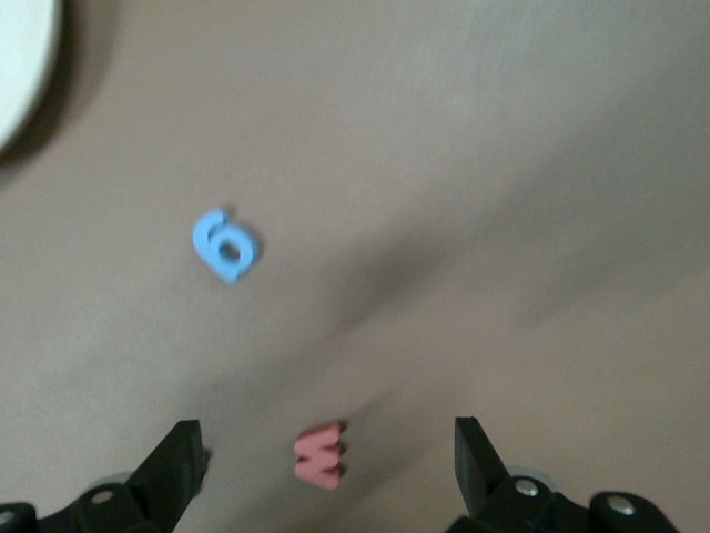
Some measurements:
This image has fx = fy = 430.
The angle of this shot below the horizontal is 79 degrees.
